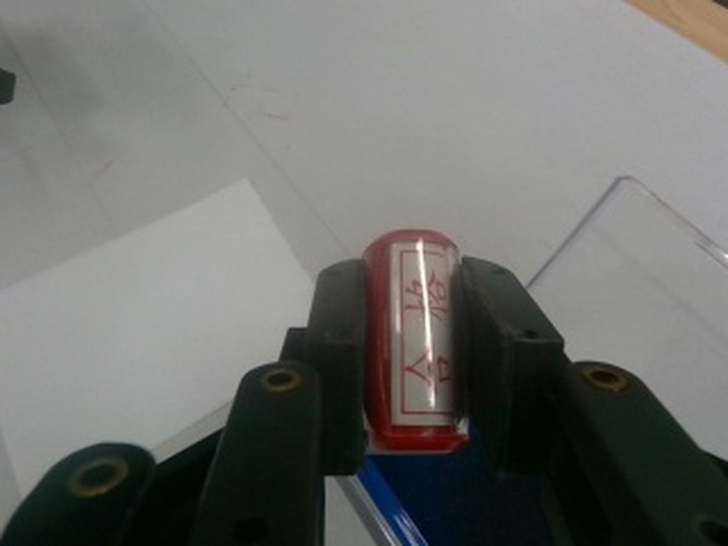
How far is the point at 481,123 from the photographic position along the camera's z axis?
0.983ft

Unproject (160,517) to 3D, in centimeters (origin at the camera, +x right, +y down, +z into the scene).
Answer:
(-2.5, 3.0, 6.0)

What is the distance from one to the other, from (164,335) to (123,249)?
5.6cm

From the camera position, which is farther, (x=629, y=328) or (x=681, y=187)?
(x=681, y=187)

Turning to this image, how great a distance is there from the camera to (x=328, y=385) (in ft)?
0.249

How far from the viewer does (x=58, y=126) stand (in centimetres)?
29.4

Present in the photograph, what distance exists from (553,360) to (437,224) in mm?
192

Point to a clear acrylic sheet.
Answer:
(706,331)

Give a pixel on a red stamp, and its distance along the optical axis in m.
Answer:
(417, 342), 0.088 m

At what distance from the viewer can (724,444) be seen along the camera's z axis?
20.4 cm

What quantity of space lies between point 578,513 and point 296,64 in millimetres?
320

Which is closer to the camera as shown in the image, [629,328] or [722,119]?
[629,328]

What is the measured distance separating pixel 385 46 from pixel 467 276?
289 mm

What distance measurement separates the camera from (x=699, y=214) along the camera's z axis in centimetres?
26.7

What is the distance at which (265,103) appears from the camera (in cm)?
30.7

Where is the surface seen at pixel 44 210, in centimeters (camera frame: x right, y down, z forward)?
(-16.9, -3.3, 26.1)

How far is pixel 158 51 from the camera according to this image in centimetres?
33.1

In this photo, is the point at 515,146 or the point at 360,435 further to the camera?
the point at 515,146

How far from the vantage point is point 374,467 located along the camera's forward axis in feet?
0.603
